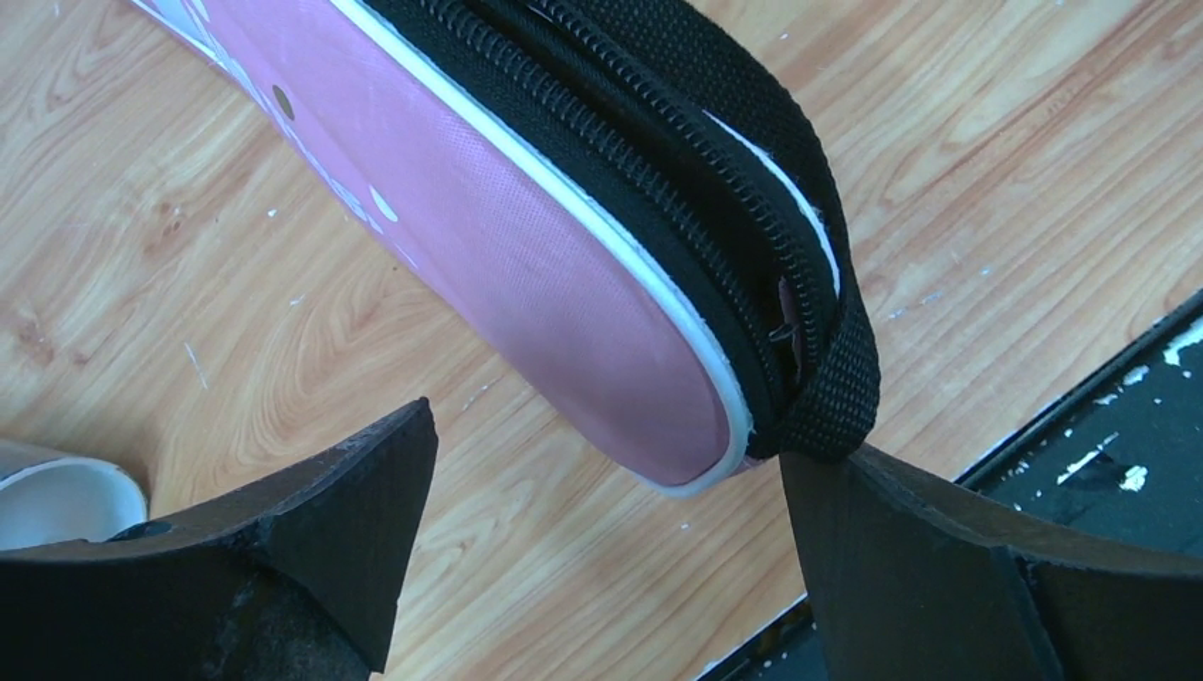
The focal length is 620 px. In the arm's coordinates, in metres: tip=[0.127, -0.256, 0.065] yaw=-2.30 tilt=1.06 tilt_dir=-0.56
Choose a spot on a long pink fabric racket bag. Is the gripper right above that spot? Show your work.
Long pink fabric racket bag: at (562, 145)
Spot straight below the gripper: (651, 422)
Error right in the image ≈ 0.012 m, ignoring height (the point only appears left of the landing spot because of the viewpoint)
Error up in the image ≈ 0.038 m
Image right, in the arm's axes = (cos(yaw), sin(yaw)) = (cos(-2.30), sin(-2.30)) = (-0.666, -0.746)
Image up, in the arm's axes = (-sin(yaw), cos(yaw)) = (0.746, -0.666)
Move = error right × image right + error up × image up = 0.012 × (-0.666, -0.746) + 0.038 × (0.746, -0.666) = (0.020, -0.034) m
Goal = tip + move = (0.127, -0.256) + (0.020, -0.034) = (0.147, -0.290) m
Length of the move = √(0.020² + (-0.034)²) = 0.039 m
Lined up (within 0.02 m)? 0.039 ≥ 0.02, so no
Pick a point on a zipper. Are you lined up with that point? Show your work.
Zipper: at (478, 34)
Spot straight below the gripper: (651, 422)
Error right in the image ≈ 0.001 m
Error up in the image ≈ 0.053 m
Image right, in the arm's axes = (cos(yaw), sin(yaw)) = (cos(-2.30), sin(-2.30)) = (-0.666, -0.746)
Image up, in the arm's axes = (-sin(yaw), cos(yaw)) = (0.746, -0.666)
Move = error right × image right + error up × image up = 0.001 × (-0.666, -0.746) + 0.053 × (0.746, -0.666) = (0.039, -0.036) m
Goal = tip + move = (0.127, -0.256) + (0.039, -0.036) = (0.166, -0.292) m
Length of the move = √(0.039² + (-0.036)²) = 0.053 m
Lined up (within 0.02 m)? 0.053 ≥ 0.02, so no
